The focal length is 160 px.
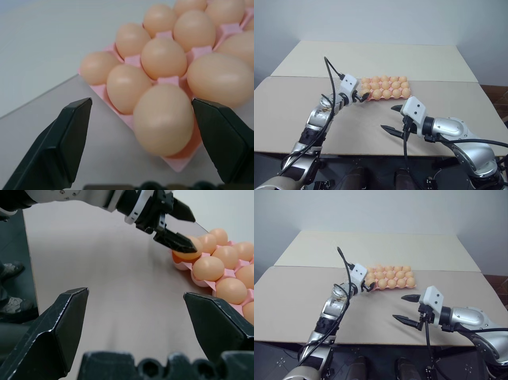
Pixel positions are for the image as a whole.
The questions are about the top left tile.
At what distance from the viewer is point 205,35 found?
0.146 m

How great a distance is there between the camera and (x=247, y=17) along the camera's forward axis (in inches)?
6.35

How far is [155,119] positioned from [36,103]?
0.160m

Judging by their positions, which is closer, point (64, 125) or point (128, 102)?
point (64, 125)

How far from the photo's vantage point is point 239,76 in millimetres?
100

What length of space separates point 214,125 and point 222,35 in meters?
0.115

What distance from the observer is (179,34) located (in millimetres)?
154

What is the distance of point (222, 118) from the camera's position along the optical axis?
7.1 cm

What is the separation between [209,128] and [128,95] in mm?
64

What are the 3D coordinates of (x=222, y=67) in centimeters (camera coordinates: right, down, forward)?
(6.5, -1.9, 10.5)

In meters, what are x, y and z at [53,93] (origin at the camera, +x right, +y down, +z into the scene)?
(-0.091, -0.003, 0.196)

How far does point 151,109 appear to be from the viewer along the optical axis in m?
0.097

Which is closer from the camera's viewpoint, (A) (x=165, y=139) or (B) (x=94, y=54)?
(A) (x=165, y=139)

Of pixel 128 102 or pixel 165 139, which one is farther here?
pixel 128 102

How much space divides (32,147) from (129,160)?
0.084 m

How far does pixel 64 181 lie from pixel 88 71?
0.104 m

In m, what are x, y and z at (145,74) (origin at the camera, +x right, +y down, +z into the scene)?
(0.017, -0.019, 0.141)

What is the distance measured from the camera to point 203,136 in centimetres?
8.6

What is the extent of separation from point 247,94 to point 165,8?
0.131m

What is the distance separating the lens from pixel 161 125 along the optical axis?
92mm

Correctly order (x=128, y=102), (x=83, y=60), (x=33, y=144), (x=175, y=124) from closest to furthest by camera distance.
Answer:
(x=33, y=144) → (x=175, y=124) → (x=128, y=102) → (x=83, y=60)

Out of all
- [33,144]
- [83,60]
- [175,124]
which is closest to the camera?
[33,144]

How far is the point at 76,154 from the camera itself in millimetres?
74
